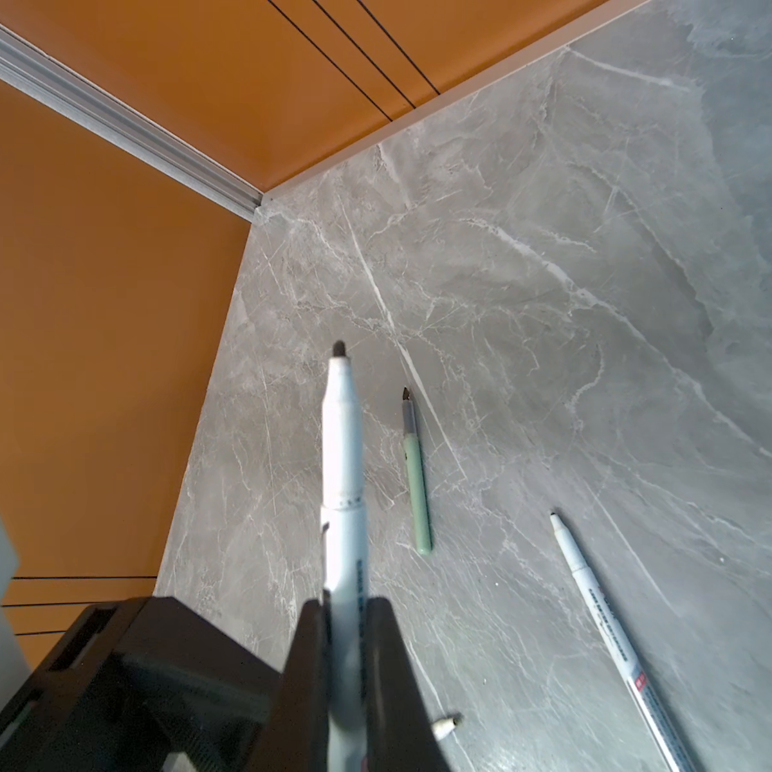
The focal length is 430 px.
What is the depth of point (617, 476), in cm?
23.6
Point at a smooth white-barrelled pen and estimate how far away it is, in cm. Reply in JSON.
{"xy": [627, 663], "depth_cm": 20.5}
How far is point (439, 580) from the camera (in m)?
0.300
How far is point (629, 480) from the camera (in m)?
0.232
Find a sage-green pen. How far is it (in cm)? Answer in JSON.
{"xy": [412, 451], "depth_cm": 33.2}
